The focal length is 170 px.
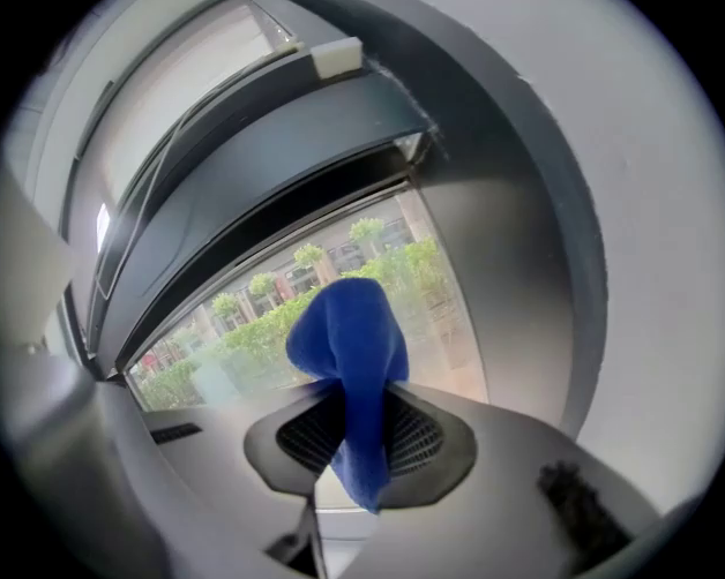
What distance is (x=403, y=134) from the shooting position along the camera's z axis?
82 mm

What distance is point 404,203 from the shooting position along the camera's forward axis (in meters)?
0.17

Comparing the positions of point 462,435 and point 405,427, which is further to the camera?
point 405,427

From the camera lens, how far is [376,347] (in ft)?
0.30

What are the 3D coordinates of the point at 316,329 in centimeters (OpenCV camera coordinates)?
(-2.9, 2.5, 10.6)

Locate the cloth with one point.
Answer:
[352,343]

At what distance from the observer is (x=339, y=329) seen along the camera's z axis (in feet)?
0.32

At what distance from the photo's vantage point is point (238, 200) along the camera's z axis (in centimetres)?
8.7

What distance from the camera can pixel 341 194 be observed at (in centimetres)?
13.3

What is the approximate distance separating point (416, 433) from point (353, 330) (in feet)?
0.20

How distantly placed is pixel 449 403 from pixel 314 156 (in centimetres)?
14.5

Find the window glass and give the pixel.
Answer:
(420, 268)

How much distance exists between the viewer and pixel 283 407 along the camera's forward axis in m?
0.06

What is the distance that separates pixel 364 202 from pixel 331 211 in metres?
0.03

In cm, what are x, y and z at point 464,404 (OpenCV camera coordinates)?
(4.3, 4.9, 5.9)

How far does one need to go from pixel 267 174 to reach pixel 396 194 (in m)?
0.12

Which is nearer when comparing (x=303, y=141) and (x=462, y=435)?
(x=462, y=435)

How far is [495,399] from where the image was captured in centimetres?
14.8
